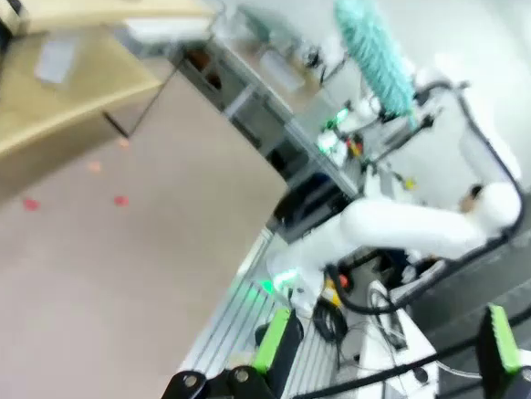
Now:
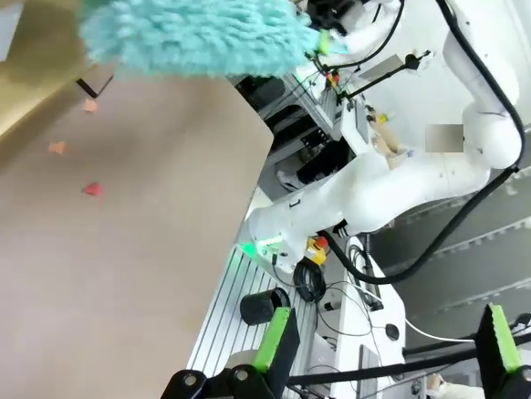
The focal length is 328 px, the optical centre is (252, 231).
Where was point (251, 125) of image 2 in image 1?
[264, 176]
